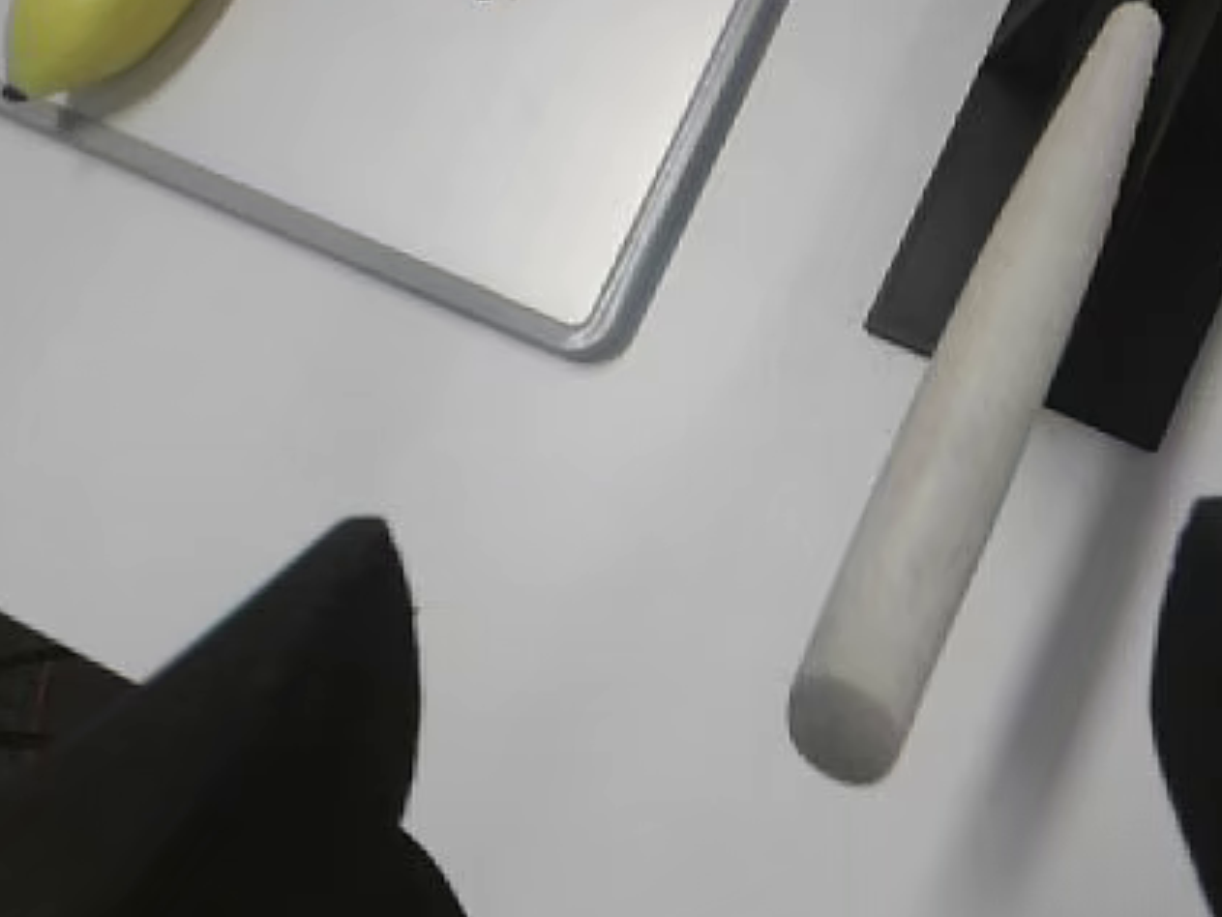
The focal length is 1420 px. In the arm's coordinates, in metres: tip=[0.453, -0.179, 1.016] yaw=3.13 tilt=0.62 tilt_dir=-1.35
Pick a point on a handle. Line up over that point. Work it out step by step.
Handle: pixel (936, 500)
Going straight down, the gripper lands at: (877, 605)
Offset right in the image ≈ 0.009 m
Offset up in the image ≈ 0.015 m
Image right, in the arm's axes = (cos(yaw), sin(yaw)) = (cos(3.13), sin(3.13)) = (-1.000, 0.012)
Image up, in the arm's axes = (-sin(yaw), cos(yaw)) = (-0.012, -1.000)
Move = offset right * image right + offset up * image up = 0.009 * (-1.000, 0.012) + 0.015 * (-0.012, -1.000) = (-0.009, -0.015) m
New position = tip + move = (0.453, -0.179) + (-0.009, -0.015) = (0.444, -0.194) m
Length of the move = sqrt((-0.009)^2 + (-0.015)^2) = 0.017 m
Already lined up (within 0.02 m)? 0.017 < 0.02, so yes
